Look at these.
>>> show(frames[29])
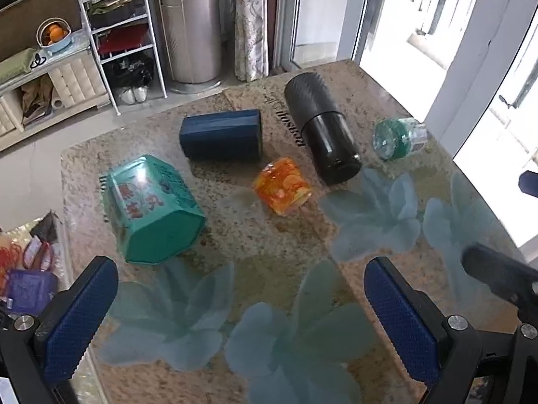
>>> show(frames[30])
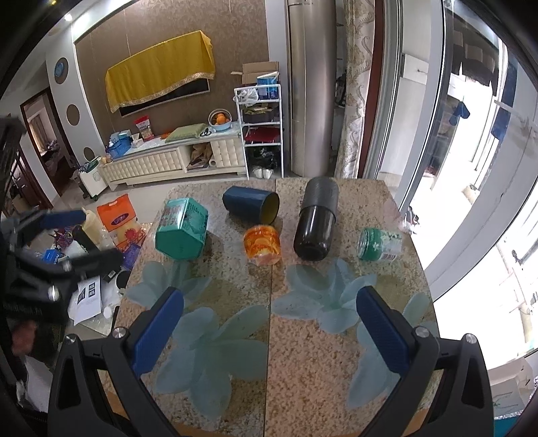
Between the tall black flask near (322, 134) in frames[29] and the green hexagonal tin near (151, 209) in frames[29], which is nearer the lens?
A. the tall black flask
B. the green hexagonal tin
B. the green hexagonal tin
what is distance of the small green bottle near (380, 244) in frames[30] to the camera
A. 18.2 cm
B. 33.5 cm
B. 33.5 cm
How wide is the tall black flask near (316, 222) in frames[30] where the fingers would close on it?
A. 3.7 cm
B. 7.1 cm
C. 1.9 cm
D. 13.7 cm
B. 7.1 cm
